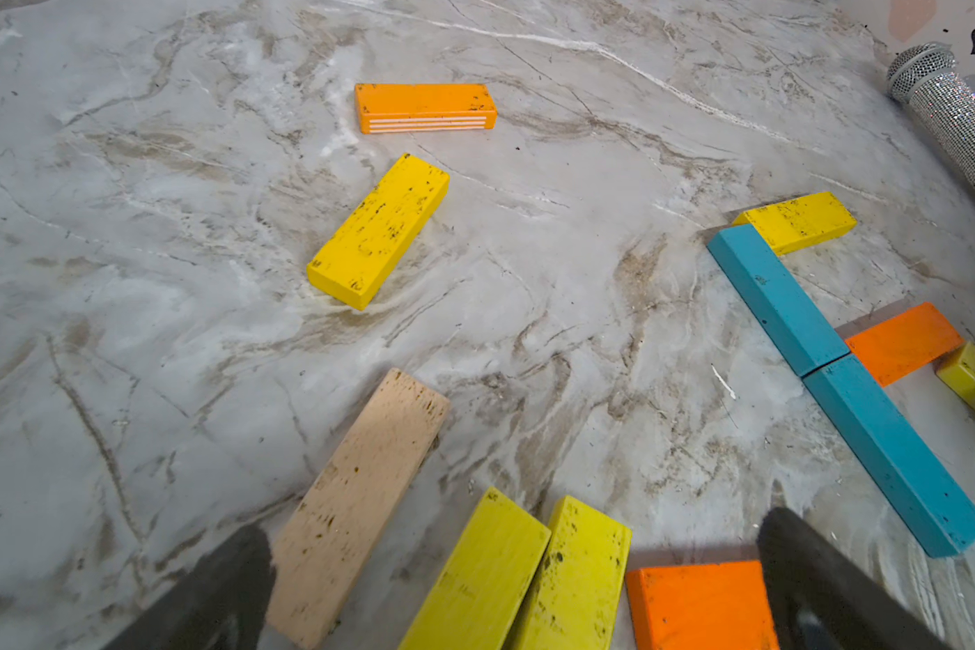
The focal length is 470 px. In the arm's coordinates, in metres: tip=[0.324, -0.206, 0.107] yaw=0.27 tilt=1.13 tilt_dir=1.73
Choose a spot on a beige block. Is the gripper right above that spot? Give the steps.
Beige block: at (356, 497)
Spot straight below the gripper: (444, 592)
Gap right in the picture: about -0.034 m
Gap up in the picture: about 0.026 m
Picture right, in the arm's axes = (cos(yaw), sin(yaw)) = (cos(0.27), sin(0.27)) = (0.964, 0.267)
Picture up, in the arm's axes = (-sin(yaw), cos(yaw)) = (-0.267, 0.964)
Move = gap right * picture right + gap up * picture up = -0.034 * (0.964, 0.267) + 0.026 * (-0.267, 0.964) = (-0.040, 0.016) m
New position = tip + move = (0.324, -0.206) + (-0.040, 0.016) = (0.284, -0.190) m
Length of the move = sqrt((-0.040)^2 + 0.016^2) = 0.043 m
Lined up (within 0.02 m)? 0.043 >= 0.02, so no
